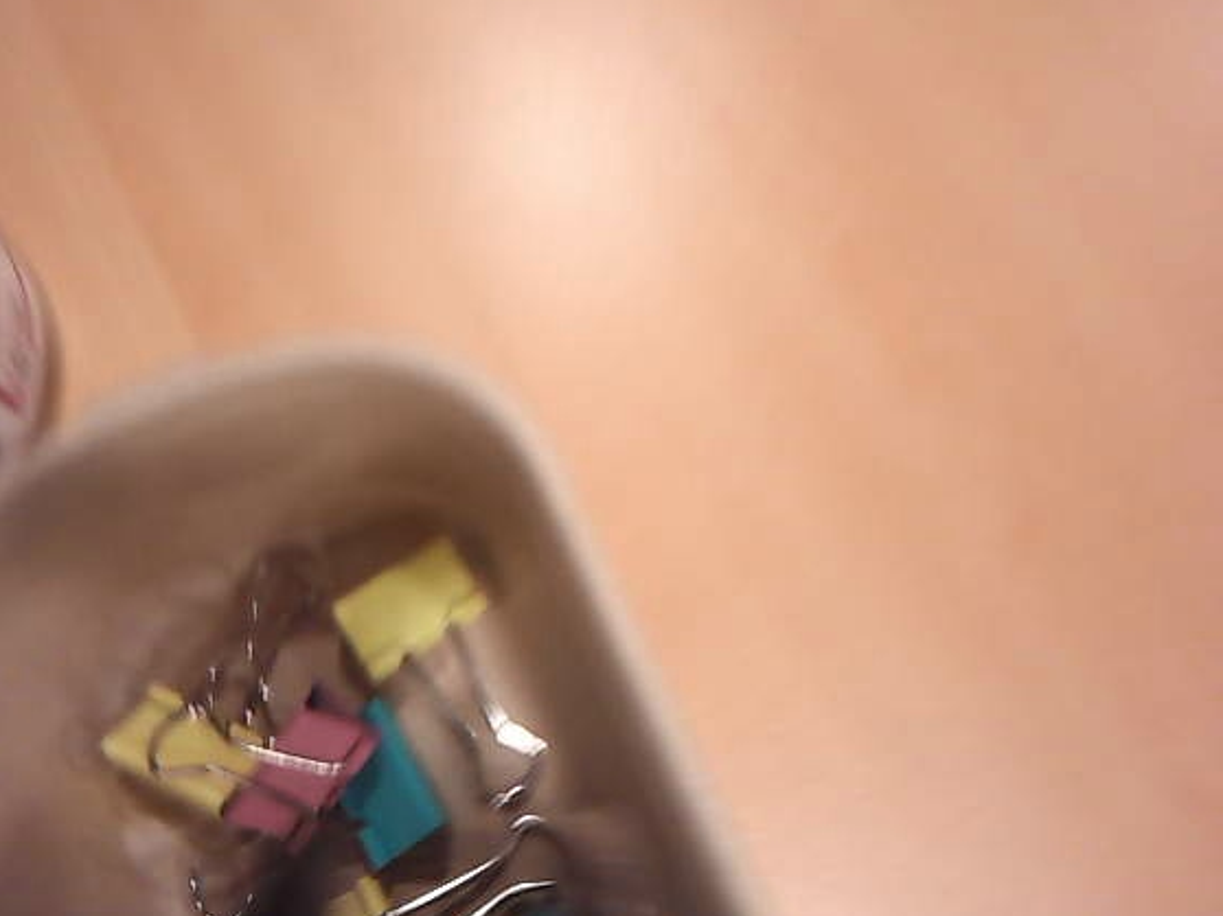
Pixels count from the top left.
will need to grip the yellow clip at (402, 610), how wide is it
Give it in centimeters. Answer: 1.7 centimeters.
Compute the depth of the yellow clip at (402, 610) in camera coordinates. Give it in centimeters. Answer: 18.9 centimeters.
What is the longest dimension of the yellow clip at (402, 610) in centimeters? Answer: 2.5 centimeters.
